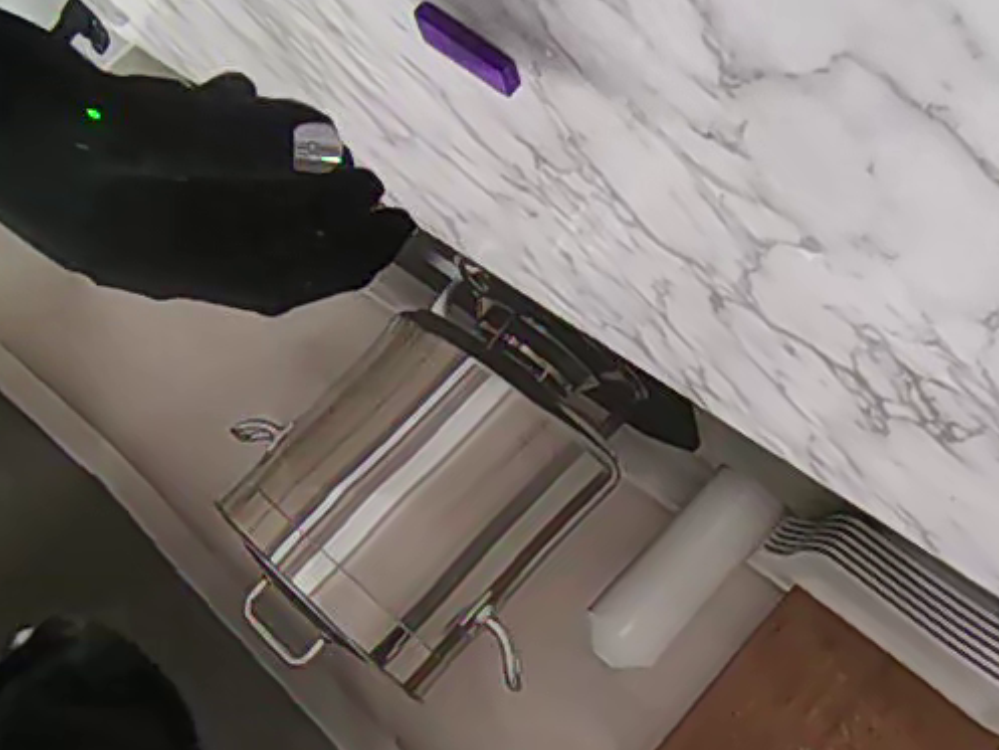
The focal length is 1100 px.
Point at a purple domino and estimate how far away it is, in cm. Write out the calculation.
Pixel: (441, 27)
Edge pixels: (416, 13), (519, 83)
Apparent span = sqrt((519 - 416)^2 + (83 - 13)^2) = 125 px
Real span ≈ 4.8 cm
Depth = focal length * real span / apparent span = 1100 * 4.8 / 125 = 42.2 cm
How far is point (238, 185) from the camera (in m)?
0.336
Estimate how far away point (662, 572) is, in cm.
76.1
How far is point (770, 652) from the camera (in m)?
0.721
